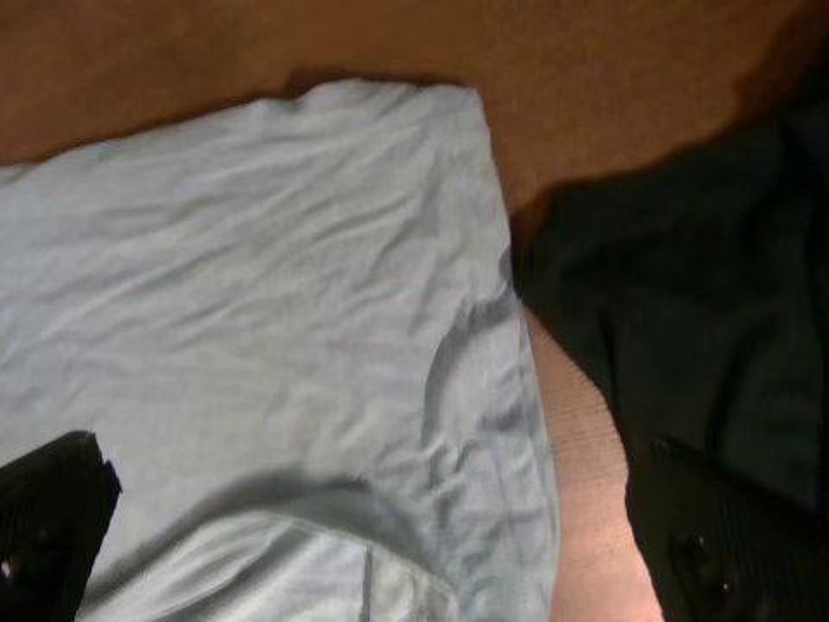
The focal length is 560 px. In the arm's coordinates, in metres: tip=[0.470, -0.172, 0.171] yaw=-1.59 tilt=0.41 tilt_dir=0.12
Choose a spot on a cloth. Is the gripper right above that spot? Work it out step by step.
Cloth: at (213, 291)
Spot straight below the gripper: (391, 372)
Gap right in the picture ≈ -0.088 m
Gap up in the picture ≈ 0.039 m
Picture right, in the arm's axes = (cos(yaw), sin(yaw)) = (cos(-1.59), sin(-1.59)) = (-0.019, -1.000)
Picture up, in the arm's axes = (-sin(yaw), cos(yaw)) = (1.000, -0.019)
Move = gap right * picture right + gap up * picture up = -0.088 * (-0.019, -1.000) + 0.039 * (1.000, -0.019) = (0.041, 0.087) m
Target = tip + move = (0.470, -0.172) + (0.041, 0.087) = (0.511, -0.085) m
Length of the move = sqrt(0.041^2 + 0.087^2) = 0.096 m
Lined up (within 0.02 m)? 0.096 >= 0.02, so no
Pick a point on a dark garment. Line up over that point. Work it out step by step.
Dark garment: at (721, 275)
Spot straight below the gripper: (391, 372)
Gap right in the picture ≈ 0.147 m
Gap up in the picture ≈ 0.048 m
Picture right, in the arm's axes = (cos(yaw), sin(yaw)) = (cos(-1.59), sin(-1.59)) = (-0.019, -1.000)
Picture up, in the arm's axes = (-sin(yaw), cos(yaw)) = (1.000, -0.019)
Move = gap right * picture right + gap up * picture up = 0.147 * (-0.019, -1.000) + 0.048 * (1.000, -0.019) = (0.045, -0.148) m
Target = tip + move = (0.470, -0.172) + (0.045, -0.148) = (0.515, -0.320) m
Length of the move = sqrt(0.045^2 + (-0.148)^2) = 0.155 m
Lined up before the move (within 0.02 m)? 0.155 >= 0.02, so no
